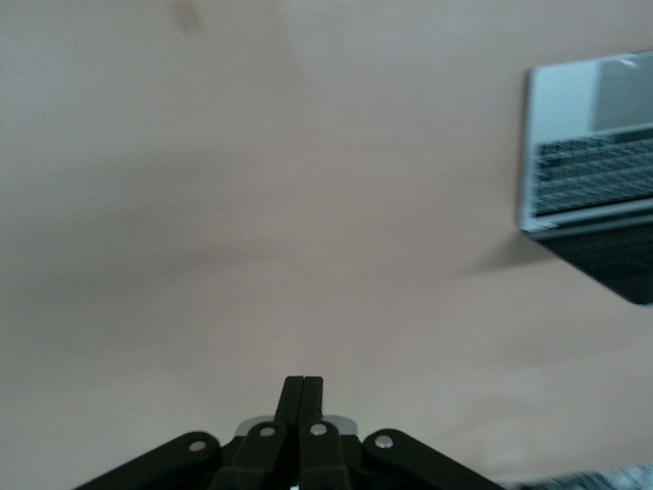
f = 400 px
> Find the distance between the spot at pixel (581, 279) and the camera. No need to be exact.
about 60cm
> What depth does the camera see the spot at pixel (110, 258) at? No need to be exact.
about 50cm
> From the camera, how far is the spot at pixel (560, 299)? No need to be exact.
about 61cm
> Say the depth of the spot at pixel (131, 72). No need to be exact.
about 42cm
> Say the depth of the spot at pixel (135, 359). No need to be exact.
about 57cm
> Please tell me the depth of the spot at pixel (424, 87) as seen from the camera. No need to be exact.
about 46cm
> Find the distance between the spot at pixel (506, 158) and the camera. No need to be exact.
about 51cm
